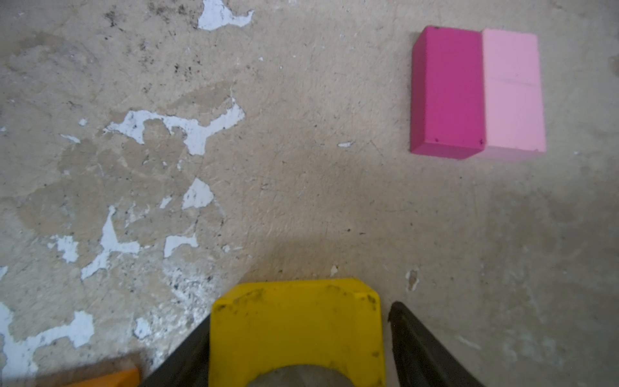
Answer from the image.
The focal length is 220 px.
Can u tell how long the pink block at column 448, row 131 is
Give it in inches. Best guess, 2.4 inches.
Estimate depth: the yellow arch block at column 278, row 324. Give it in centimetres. The camera is 8.4 centimetres from the yellow arch block at column 278, row 324.
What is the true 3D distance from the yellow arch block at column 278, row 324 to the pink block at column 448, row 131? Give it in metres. I'd say 0.108 metres.
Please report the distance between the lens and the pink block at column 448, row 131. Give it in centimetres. Depth: 10.1 centimetres.
